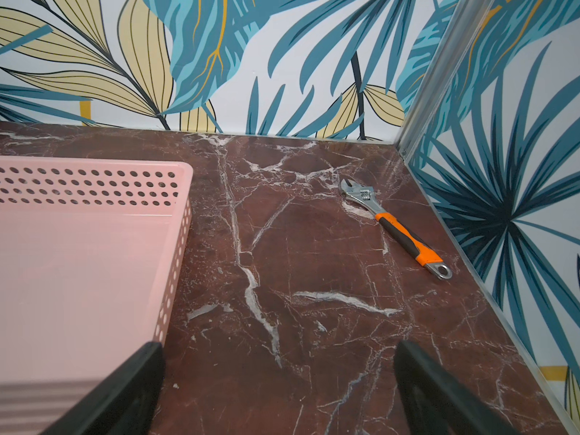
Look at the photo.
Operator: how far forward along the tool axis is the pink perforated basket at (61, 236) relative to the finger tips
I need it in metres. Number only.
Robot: 0.201
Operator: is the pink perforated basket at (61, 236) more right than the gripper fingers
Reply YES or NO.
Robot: NO
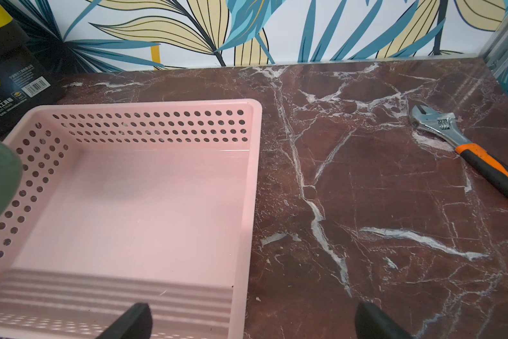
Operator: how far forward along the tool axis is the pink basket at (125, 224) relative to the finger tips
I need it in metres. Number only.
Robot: 0.185
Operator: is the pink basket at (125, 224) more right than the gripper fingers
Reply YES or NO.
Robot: NO
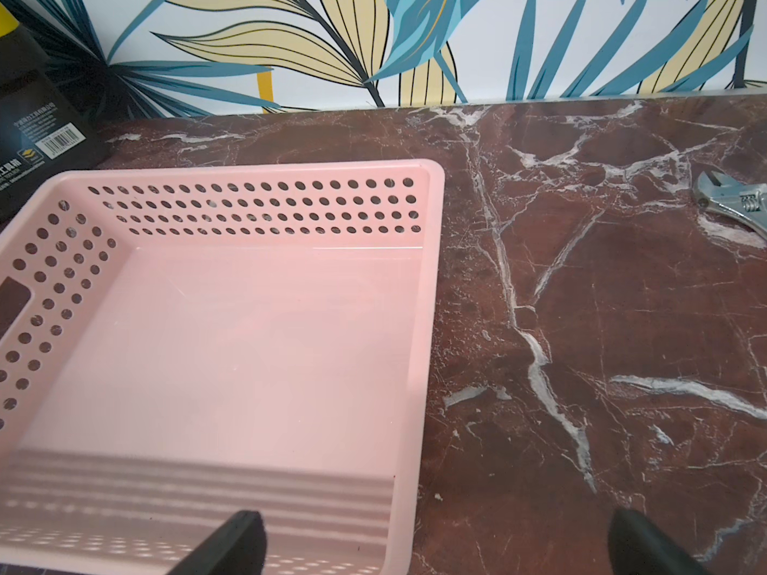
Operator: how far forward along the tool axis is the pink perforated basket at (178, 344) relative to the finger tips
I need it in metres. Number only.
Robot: 0.208
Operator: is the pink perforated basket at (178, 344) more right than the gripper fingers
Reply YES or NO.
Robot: NO
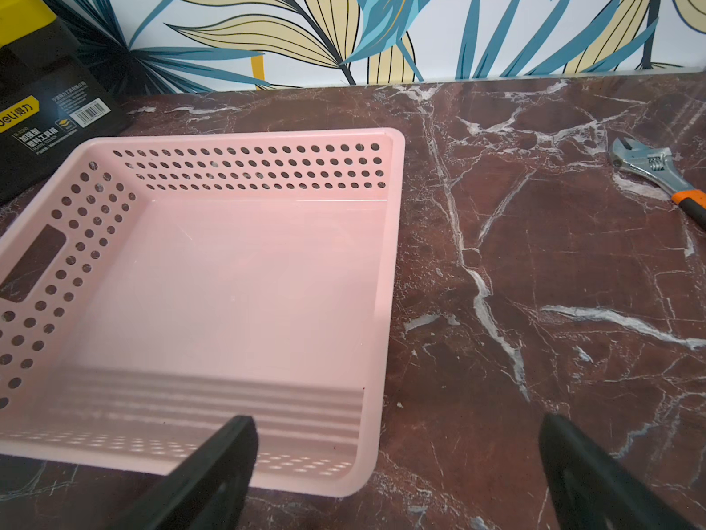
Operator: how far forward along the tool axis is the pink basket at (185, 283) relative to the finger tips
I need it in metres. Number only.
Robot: 0.204
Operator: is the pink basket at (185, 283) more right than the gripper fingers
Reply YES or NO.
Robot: NO
